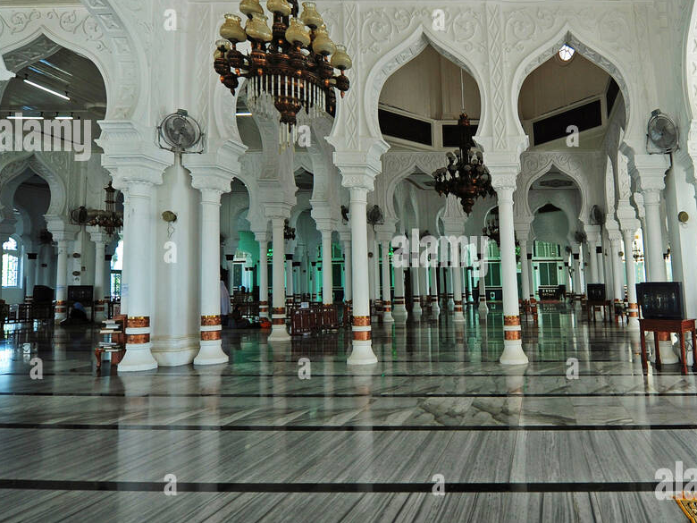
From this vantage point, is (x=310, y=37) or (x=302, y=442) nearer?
(x=302, y=442)

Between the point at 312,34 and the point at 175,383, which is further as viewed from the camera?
the point at 175,383

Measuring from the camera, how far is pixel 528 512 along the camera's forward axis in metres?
1.89

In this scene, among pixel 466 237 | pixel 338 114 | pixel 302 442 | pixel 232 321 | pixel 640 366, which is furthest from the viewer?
pixel 466 237

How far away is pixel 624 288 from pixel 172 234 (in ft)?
34.6

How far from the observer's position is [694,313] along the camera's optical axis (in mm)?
5564

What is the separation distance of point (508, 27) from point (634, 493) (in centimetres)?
634

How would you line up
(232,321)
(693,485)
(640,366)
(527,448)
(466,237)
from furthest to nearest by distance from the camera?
1. (466,237)
2. (232,321)
3. (640,366)
4. (527,448)
5. (693,485)

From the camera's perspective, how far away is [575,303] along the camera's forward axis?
1965 cm

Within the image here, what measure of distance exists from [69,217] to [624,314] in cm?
1460

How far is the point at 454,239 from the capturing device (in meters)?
15.7

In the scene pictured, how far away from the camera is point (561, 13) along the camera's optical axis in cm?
642

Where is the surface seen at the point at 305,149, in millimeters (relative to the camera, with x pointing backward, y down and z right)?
(-13100, -2771, -956)

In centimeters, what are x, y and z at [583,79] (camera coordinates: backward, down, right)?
(-1216, -470, 611)

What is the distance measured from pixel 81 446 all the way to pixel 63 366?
4455 mm

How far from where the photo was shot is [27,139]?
1302 cm

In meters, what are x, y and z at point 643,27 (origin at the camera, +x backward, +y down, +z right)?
(-6.14, -3.10, 3.92)

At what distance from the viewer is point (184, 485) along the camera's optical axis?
258cm

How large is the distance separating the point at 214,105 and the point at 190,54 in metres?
0.78

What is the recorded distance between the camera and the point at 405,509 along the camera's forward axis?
2.05 m

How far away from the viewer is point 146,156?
269 inches

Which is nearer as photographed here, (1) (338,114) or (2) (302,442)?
(2) (302,442)

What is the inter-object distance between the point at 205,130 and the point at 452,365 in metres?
4.58
